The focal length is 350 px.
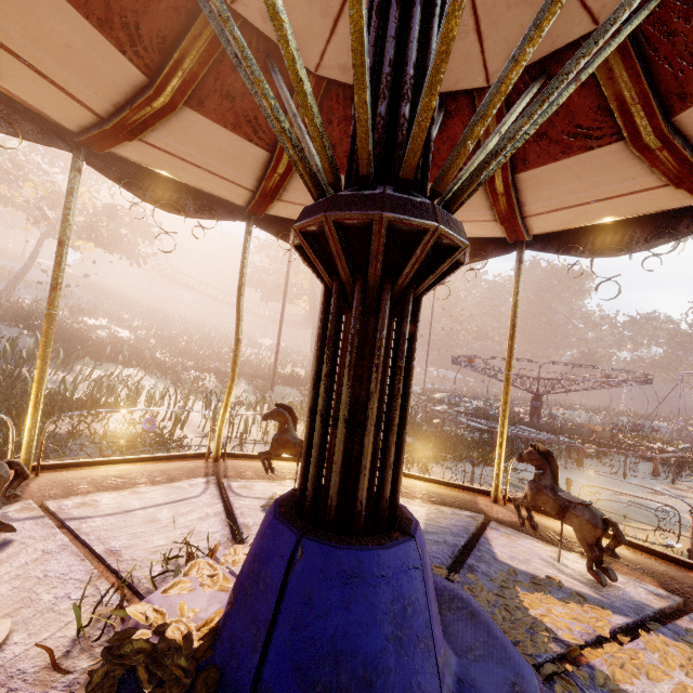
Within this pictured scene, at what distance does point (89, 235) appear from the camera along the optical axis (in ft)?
79.1

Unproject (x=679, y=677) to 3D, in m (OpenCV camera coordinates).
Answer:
(2.00, 1.99, 2.08)

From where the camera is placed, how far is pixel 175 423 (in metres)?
8.73

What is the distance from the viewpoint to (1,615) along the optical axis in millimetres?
1924

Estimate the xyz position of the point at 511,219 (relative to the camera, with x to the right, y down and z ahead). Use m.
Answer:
(1.80, -1.38, 3.77)

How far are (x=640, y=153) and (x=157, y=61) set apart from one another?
3.60 meters

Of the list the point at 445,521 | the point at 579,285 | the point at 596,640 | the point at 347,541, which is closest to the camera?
the point at 347,541

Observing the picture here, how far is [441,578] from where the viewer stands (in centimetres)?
184

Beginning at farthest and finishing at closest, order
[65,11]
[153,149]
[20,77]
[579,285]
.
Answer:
1. [579,285]
2. [153,149]
3. [20,77]
4. [65,11]

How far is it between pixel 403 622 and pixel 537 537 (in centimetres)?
348

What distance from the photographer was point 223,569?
5.65ft

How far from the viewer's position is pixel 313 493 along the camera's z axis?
1.28m

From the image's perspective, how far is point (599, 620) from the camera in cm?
245

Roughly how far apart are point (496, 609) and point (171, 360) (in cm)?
2489

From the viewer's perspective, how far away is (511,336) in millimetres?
4504

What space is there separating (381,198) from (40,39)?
2.86 m

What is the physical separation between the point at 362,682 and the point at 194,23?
3.60 m

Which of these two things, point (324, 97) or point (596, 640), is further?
point (324, 97)

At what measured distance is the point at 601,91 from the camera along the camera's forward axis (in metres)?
2.44

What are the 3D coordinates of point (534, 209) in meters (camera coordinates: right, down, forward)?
(1.95, -1.42, 3.60)

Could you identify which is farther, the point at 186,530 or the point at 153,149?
the point at 153,149

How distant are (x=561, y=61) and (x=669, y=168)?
1.20 meters

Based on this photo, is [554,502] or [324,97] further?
[554,502]
